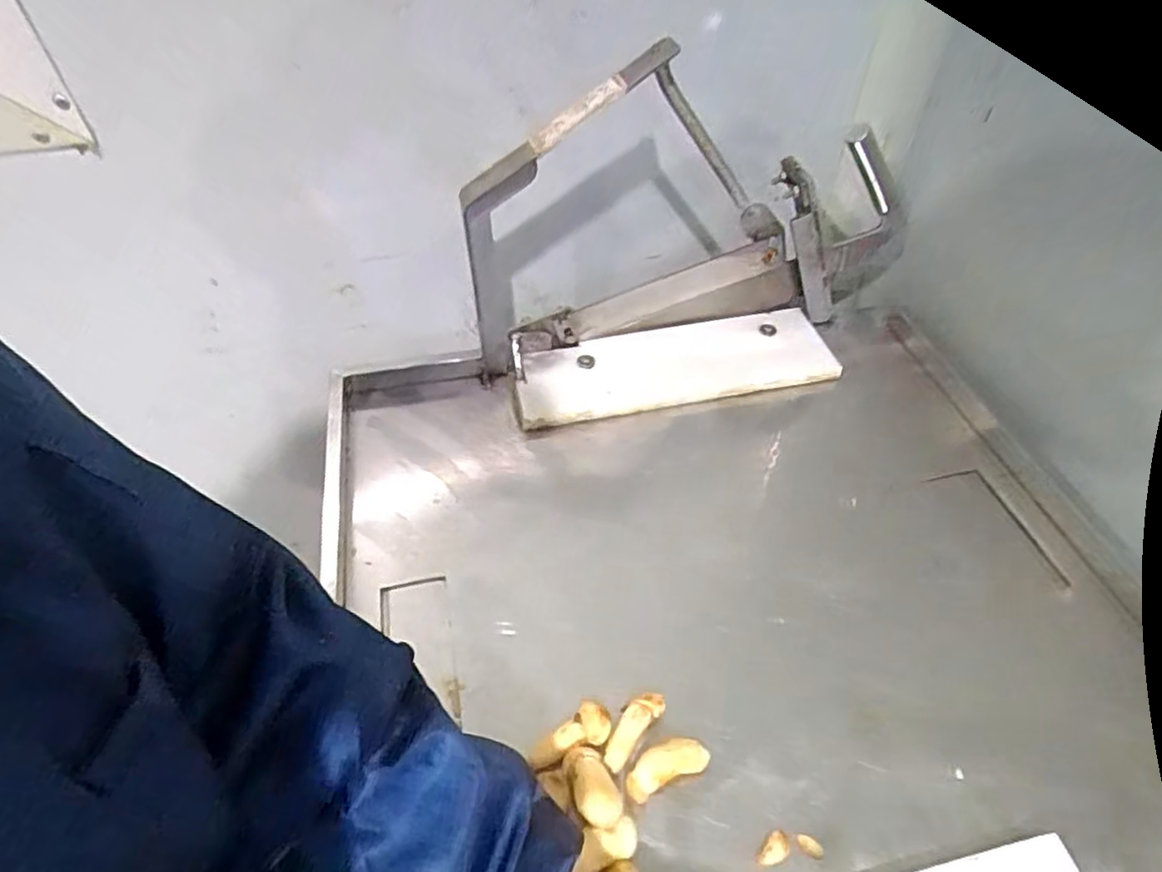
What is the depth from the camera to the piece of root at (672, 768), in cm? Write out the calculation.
Edges: (626, 793), (709, 750)
Physical size across the line of sight ≈ 6.0 cm
Apparent size = √((709 - 626)² + (793 - 750)²) = 93 px
Focal length ≈ 670 px
Distance = focal length × physical size / apparent size = 670 × 6.0 / 93 = 43.2 cm
